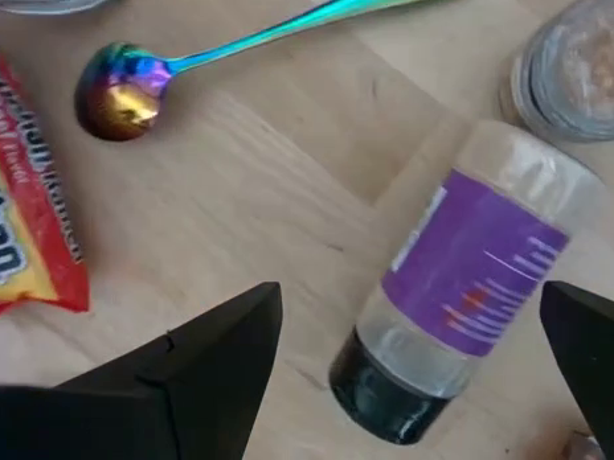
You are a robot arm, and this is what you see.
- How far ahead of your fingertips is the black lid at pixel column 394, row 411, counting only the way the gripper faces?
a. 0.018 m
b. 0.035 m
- a
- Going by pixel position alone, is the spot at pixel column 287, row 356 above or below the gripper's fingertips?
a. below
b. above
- a
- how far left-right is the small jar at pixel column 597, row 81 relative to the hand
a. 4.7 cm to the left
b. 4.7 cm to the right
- b
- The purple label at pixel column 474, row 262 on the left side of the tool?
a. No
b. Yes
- a
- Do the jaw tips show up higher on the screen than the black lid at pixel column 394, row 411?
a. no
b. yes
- b
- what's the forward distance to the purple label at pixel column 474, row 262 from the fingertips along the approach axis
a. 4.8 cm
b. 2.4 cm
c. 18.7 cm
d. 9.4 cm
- b
